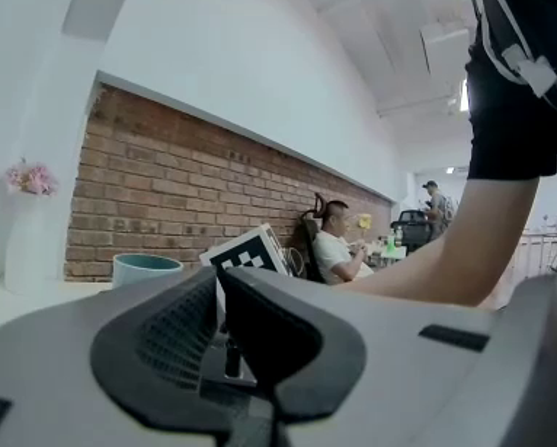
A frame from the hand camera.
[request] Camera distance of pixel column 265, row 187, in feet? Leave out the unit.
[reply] 4.1
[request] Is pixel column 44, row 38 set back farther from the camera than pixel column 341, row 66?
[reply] No.
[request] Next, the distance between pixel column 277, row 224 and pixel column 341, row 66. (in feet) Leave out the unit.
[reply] 5.8
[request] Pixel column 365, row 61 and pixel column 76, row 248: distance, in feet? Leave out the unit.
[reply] 10.4
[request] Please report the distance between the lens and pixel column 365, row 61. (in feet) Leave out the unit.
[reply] 7.3
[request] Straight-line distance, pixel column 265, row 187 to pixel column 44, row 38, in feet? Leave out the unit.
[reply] 3.8
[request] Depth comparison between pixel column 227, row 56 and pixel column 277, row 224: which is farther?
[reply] pixel column 277, row 224
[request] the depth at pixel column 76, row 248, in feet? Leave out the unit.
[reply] 1.8
